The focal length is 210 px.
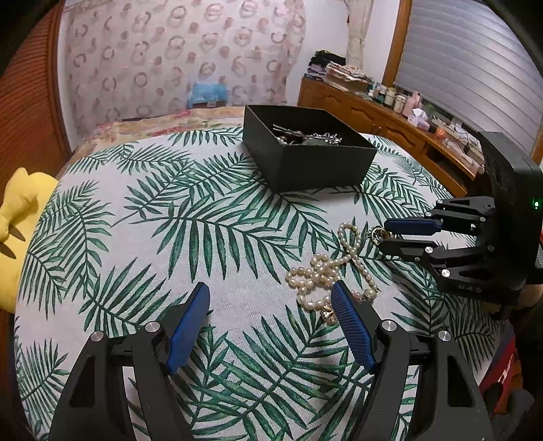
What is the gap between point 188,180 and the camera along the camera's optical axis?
0.688 ft

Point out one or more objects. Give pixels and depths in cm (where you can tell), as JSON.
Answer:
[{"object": "yellow soft toy", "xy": [17, 233]}, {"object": "black box", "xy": [307, 159], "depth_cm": 18.9}, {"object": "round table", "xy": [135, 217], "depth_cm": 16.7}]

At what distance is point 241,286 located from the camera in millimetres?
143

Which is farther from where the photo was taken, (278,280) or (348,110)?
(348,110)

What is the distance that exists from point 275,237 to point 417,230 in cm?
14.0

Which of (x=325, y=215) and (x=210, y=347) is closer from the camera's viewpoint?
(x=210, y=347)

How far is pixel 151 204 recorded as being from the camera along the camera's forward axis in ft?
0.59

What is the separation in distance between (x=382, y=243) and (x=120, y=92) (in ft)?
7.16

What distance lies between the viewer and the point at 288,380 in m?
0.10

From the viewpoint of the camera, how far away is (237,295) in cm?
13.8

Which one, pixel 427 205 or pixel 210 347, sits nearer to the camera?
pixel 210 347

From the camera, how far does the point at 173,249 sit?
0.503 feet

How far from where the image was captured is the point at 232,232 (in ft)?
0.57

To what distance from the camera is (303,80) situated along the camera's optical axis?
1.79 m

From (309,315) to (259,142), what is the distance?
180 millimetres

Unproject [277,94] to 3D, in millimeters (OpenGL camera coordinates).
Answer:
(67, 1415, -1825)

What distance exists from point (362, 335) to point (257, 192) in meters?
0.17

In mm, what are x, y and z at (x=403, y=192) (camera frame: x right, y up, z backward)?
(200, 59, -267)
